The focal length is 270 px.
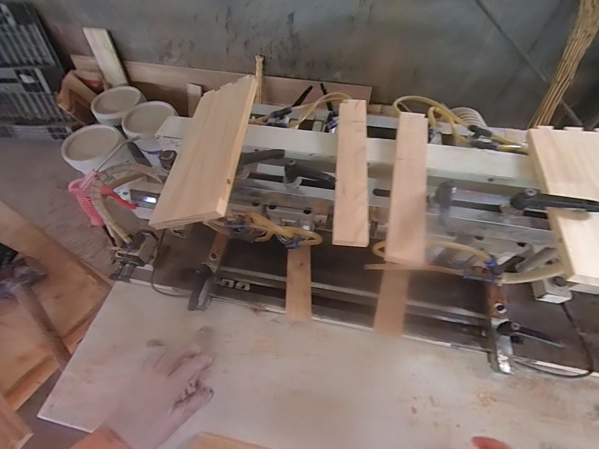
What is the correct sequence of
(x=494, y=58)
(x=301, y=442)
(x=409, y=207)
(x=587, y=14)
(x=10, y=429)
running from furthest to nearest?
(x=494, y=58)
(x=587, y=14)
(x=10, y=429)
(x=301, y=442)
(x=409, y=207)

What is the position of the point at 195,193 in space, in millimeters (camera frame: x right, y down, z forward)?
(-141, -41, 365)

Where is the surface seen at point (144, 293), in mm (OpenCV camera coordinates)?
(-300, 133, 523)

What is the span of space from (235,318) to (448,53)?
176.7cm

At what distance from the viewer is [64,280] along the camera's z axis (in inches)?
23.83

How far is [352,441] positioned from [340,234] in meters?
0.335

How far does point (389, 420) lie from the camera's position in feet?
1.433

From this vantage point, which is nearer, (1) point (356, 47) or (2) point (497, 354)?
(2) point (497, 354)

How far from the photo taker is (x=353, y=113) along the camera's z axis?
0.474 meters

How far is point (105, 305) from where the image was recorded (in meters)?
0.526

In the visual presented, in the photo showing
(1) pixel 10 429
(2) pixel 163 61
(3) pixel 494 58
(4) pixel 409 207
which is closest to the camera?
(4) pixel 409 207

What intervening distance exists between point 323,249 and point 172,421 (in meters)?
0.363

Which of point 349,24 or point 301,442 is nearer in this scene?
point 301,442

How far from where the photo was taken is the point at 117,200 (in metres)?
0.532

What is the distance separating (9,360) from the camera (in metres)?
0.518

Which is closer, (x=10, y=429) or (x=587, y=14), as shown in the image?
(x=10, y=429)

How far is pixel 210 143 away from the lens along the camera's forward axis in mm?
420

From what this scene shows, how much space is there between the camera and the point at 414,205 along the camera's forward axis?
38.2cm

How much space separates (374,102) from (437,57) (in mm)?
390

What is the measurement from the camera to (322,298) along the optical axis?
0.517m

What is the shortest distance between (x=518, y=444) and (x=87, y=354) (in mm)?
726

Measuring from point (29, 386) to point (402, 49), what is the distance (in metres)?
1.951

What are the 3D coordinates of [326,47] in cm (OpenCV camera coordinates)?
(15.2, -101.5, 155.2)
